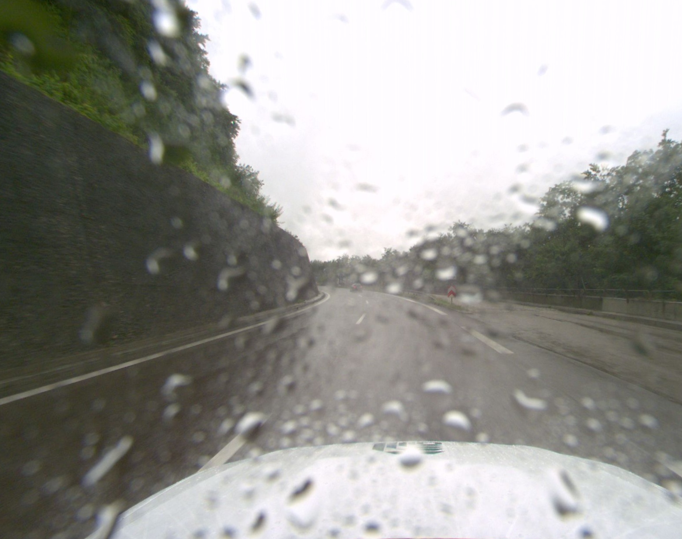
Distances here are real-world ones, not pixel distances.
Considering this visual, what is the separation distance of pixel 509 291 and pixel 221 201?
88.4 ft

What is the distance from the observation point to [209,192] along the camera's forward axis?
2087cm

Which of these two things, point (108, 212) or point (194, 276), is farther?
point (194, 276)

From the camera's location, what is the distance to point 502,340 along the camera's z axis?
1042 centimetres

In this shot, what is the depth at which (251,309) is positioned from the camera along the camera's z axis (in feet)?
70.2

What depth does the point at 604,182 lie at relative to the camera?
129 ft

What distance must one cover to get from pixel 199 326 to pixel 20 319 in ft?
22.4

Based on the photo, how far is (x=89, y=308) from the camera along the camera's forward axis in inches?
427

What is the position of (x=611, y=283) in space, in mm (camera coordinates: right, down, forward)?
(19665, 1016, 28189)

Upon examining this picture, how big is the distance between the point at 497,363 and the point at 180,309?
11.0m

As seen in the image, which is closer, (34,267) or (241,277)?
(34,267)

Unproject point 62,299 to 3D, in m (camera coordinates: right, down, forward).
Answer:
(-5.94, 0.66, 10.25)

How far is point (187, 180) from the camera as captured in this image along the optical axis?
739 inches

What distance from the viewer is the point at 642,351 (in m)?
8.21

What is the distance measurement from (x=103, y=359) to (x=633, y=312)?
19.5m

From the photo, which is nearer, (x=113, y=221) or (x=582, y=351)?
(x=582, y=351)

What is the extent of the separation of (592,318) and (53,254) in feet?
62.4

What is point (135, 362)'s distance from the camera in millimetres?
9601

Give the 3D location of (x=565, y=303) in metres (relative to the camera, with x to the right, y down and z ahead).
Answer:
(14.58, 2.16, 25.48)

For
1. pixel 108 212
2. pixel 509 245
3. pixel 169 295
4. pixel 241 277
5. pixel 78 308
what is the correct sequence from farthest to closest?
pixel 509 245, pixel 241 277, pixel 169 295, pixel 108 212, pixel 78 308

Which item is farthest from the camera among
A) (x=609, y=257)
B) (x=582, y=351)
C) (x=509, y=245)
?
(x=509, y=245)

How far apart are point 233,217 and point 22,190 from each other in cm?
1325

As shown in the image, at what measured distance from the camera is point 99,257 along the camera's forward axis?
11.7 metres
